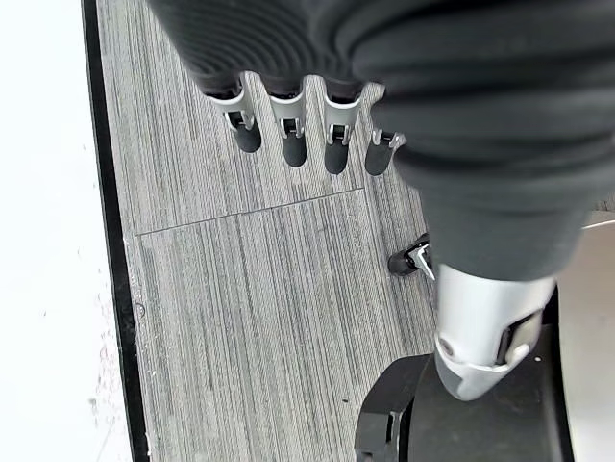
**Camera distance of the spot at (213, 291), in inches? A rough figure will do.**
29 in

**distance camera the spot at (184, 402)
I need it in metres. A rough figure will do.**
0.72 m

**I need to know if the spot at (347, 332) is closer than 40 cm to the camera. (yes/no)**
no

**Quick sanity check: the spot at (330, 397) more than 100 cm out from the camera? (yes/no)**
no

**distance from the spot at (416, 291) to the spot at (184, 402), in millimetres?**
604 mm

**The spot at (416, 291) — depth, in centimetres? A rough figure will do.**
65 cm

